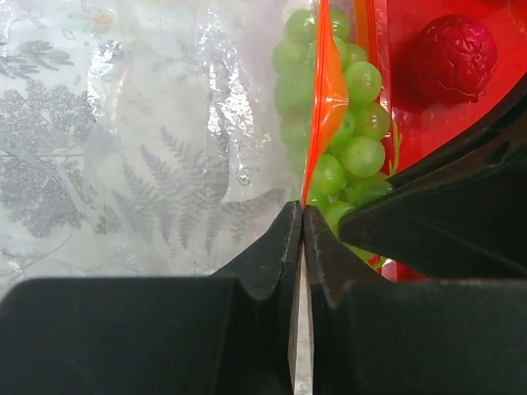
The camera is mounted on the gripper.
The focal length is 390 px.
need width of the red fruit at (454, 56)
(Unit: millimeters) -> 60 millimeters
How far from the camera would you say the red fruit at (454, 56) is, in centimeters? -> 26.9 centimeters
